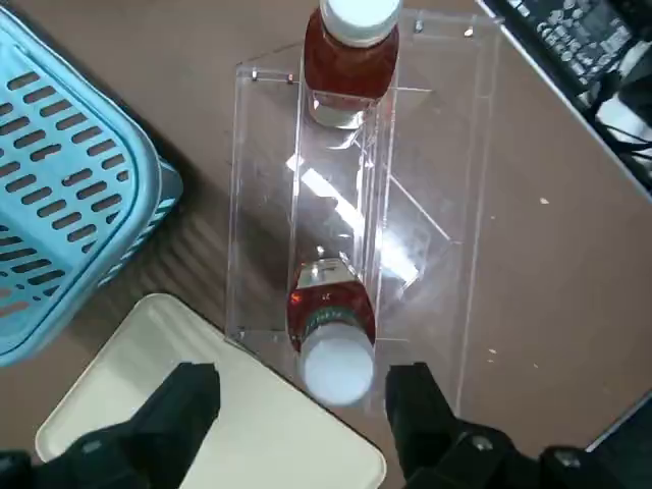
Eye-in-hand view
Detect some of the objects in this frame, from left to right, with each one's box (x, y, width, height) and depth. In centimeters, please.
1. blue plastic basket: [0, 7, 182, 358], 45.4 cm
2. beige plastic tray: [36, 294, 350, 195], 49.5 cm
3. clear acrylic stand: [227, 10, 272, 423], 47.1 cm
4. bottle with white cap: [287, 258, 89, 147], 22.7 cm
5. bottle with white cap: [304, 0, 97, 129], 21.1 cm
6. black circuit board: [507, 0, 126, 89], 44.7 cm

